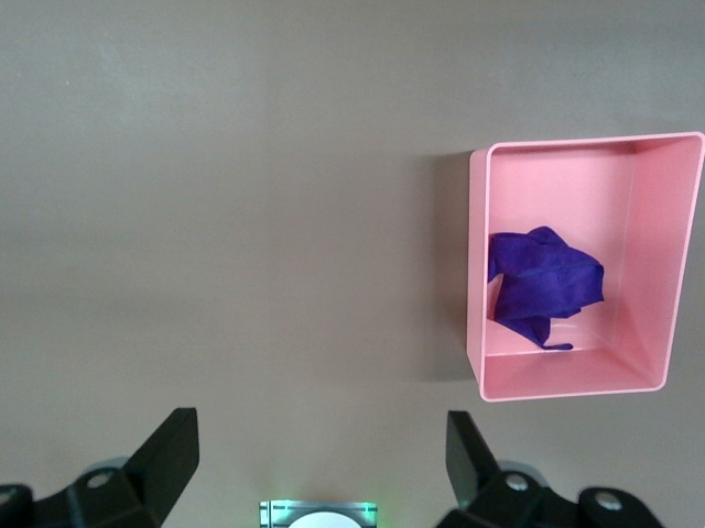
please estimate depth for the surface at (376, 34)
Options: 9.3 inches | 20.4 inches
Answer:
20.4 inches
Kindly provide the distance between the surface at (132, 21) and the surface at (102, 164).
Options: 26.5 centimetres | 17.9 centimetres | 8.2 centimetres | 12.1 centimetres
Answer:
17.9 centimetres
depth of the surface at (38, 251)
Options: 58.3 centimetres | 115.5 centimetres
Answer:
58.3 centimetres
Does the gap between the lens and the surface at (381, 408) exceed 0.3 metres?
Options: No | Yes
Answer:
Yes
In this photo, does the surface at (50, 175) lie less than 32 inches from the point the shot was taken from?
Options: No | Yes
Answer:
Yes
